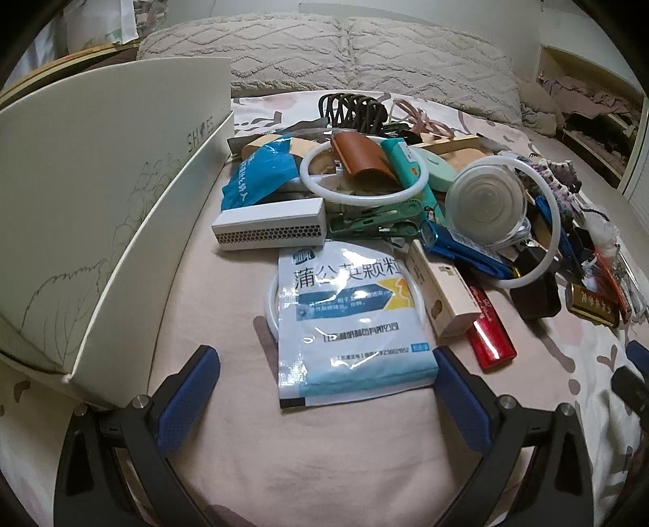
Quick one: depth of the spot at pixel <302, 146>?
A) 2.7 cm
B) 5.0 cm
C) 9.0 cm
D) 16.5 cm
D) 16.5 cm

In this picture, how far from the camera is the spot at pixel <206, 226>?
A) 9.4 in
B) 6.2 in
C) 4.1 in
B) 6.2 in

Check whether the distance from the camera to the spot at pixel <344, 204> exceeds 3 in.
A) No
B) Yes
B) Yes

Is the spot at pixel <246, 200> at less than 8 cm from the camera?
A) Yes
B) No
B) No

